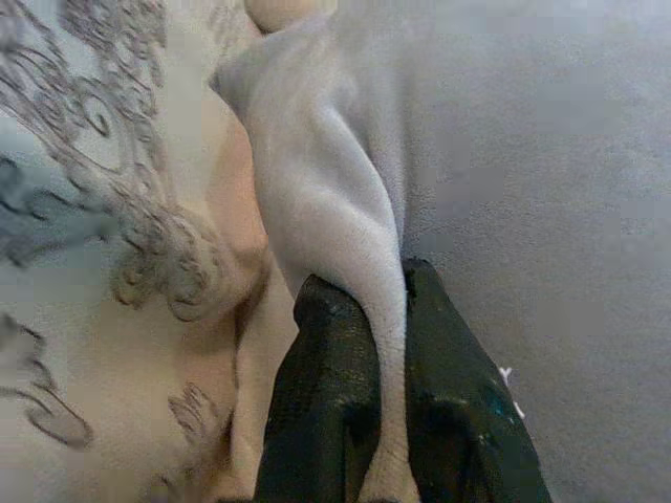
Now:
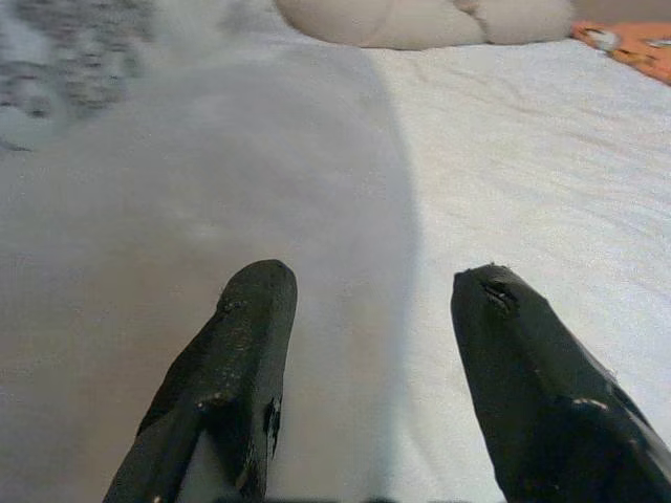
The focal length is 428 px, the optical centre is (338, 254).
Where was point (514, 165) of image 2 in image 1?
hidden
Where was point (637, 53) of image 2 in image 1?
hidden
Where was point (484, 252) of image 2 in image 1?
hidden
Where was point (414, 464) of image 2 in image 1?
hidden
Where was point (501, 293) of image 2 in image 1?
on the gripper
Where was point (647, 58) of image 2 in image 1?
hidden
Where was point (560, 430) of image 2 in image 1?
on the gripper
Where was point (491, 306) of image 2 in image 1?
on the gripper
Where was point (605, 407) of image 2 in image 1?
on the gripper
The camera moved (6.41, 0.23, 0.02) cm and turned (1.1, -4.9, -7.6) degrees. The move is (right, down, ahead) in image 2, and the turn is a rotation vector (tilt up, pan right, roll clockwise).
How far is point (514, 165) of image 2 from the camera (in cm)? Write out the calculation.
Same point in image 1: hidden, so can't triangulate
Estimated depth ≈ 57.5 cm
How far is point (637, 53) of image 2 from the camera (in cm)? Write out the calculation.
Same point in image 1: hidden, so can't triangulate
Estimated depth ≈ 92.0 cm
